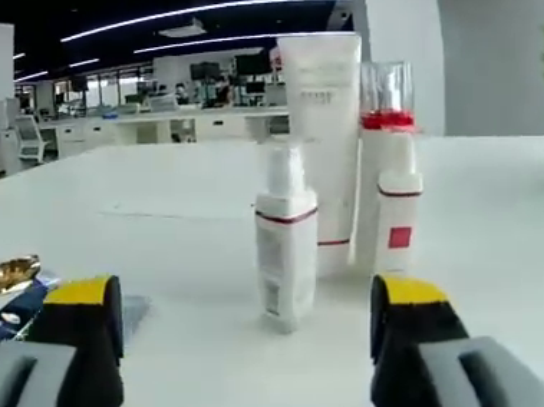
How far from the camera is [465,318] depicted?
170 mm

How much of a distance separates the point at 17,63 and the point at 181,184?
20.076 feet

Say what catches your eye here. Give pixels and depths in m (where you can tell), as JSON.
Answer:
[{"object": "small gold packet", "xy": [12, 274], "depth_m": 0.206}, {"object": "tall white tube", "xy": [319, 152], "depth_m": 0.208}, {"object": "red-capped bottle", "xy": [398, 195], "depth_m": 0.180}, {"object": "white table", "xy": [536, 281]}, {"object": "small white pump bottle", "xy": [286, 252], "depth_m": 0.162}]

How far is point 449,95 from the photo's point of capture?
2.892 metres

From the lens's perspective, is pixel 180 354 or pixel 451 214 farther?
pixel 451 214

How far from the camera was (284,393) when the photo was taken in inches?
5.47

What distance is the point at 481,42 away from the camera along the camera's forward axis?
2111 mm

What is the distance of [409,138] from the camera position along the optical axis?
0.178 meters

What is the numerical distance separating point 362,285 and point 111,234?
0.272 metres

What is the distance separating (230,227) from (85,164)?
1.954 ft

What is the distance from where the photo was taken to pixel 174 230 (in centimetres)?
33.6

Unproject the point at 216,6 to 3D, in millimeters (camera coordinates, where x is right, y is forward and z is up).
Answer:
(-807, 3772, 2939)

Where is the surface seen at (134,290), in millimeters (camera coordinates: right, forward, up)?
(-109, 223, -75)

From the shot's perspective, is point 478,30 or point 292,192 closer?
point 292,192

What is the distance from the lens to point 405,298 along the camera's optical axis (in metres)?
0.096

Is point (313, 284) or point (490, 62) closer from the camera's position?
point (313, 284)

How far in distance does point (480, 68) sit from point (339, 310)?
3.181 metres

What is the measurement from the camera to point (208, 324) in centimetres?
19.3
